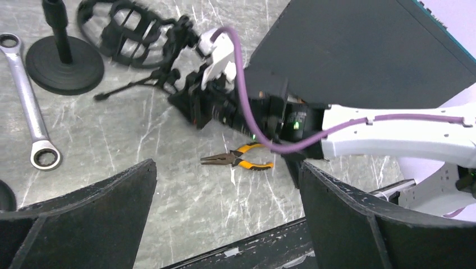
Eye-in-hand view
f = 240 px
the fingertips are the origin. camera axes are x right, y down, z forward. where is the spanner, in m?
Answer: (-0.293, -0.019, 0.209)
